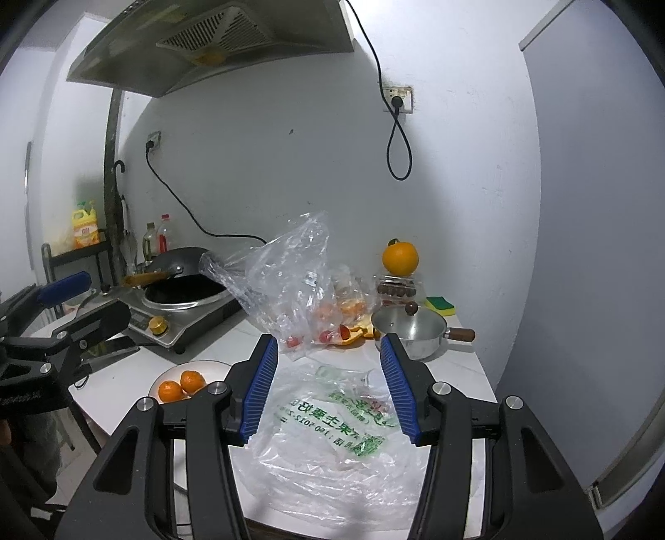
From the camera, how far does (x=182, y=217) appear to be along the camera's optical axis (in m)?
0.885

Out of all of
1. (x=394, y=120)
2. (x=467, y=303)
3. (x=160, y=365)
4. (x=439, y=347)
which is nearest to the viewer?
(x=160, y=365)

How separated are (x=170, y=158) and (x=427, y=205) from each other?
99.0 centimetres

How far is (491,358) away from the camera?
75.9 cm

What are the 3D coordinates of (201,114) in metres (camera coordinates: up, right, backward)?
(0.602, -0.487, -0.761)

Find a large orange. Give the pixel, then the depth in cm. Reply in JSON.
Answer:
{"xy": [400, 258], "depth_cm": 62.4}

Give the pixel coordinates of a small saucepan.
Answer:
(410, 332)

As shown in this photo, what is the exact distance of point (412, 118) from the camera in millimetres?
630

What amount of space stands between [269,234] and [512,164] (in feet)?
2.699

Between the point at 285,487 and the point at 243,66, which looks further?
the point at 243,66

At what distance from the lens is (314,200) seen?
76.4 cm

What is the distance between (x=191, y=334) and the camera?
50.0cm

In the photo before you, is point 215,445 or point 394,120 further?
point 394,120

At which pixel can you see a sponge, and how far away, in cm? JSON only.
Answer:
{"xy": [439, 304], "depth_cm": 70.8}

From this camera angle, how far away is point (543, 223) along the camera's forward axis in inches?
23.06

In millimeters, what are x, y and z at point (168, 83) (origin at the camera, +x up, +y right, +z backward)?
(777, -662, -685)

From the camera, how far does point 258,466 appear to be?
9.85 inches

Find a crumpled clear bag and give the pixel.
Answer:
(291, 283)

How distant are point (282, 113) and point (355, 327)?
27.13 inches

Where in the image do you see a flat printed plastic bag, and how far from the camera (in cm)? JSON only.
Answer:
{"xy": [333, 424], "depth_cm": 33.5}

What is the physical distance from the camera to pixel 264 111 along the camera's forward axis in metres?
0.717

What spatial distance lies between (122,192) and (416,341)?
1.403 meters
